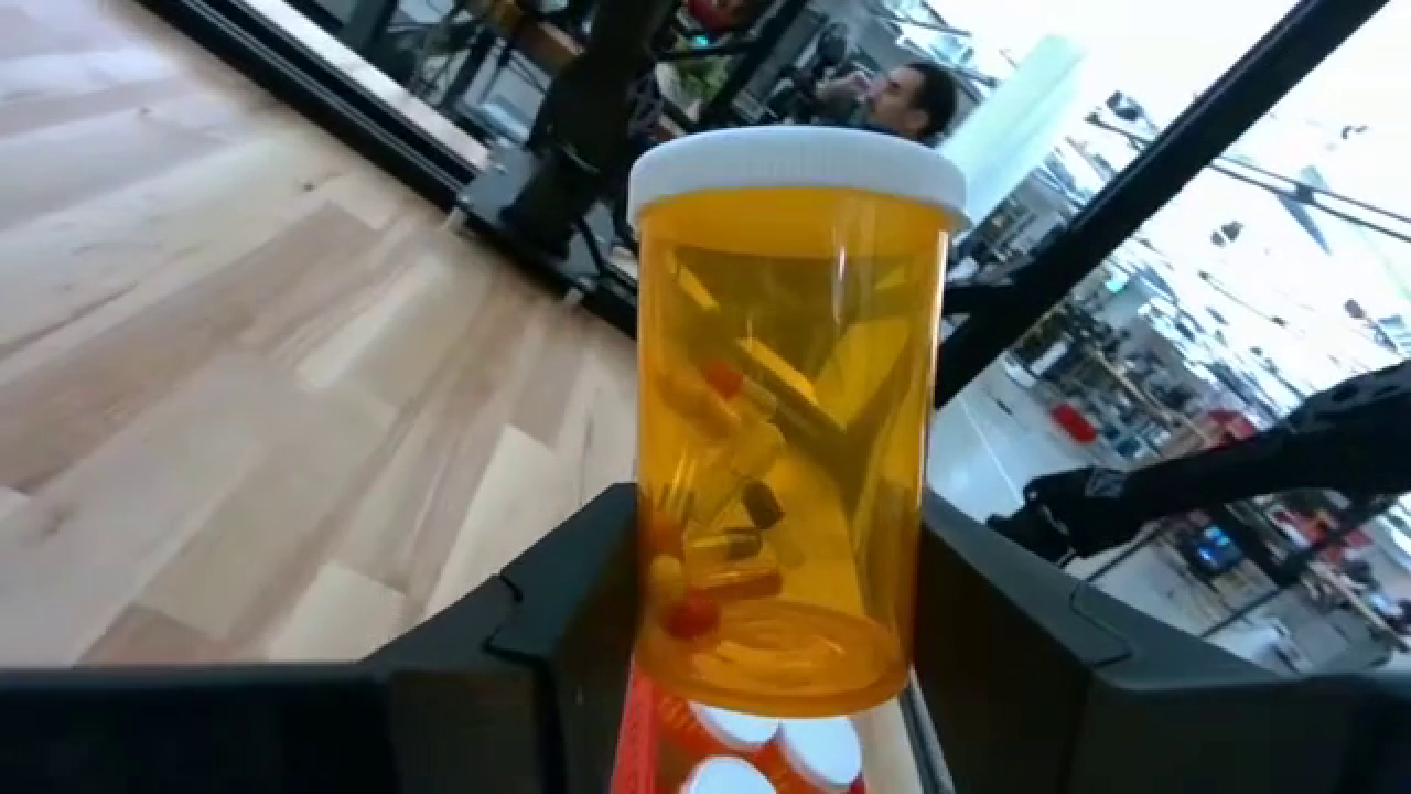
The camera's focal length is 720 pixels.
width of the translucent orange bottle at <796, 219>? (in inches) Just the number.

1.4

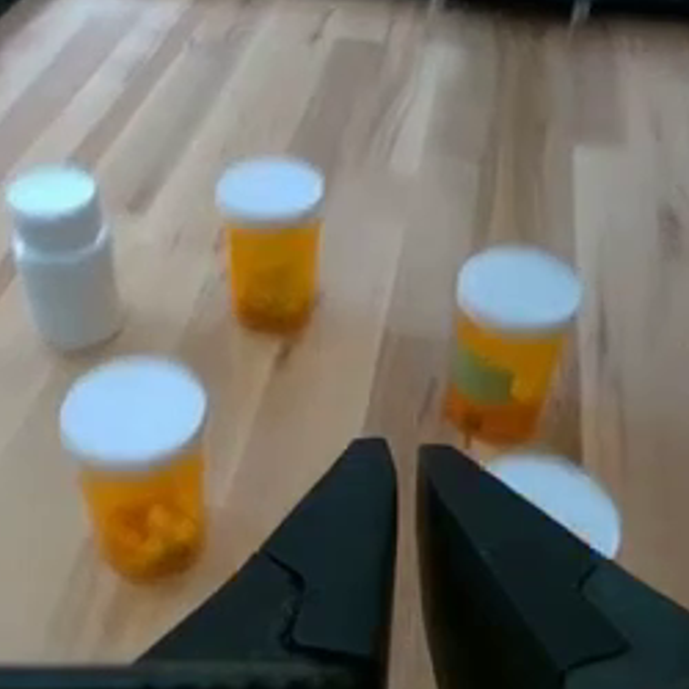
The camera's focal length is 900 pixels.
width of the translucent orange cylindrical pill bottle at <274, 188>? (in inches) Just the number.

1.5

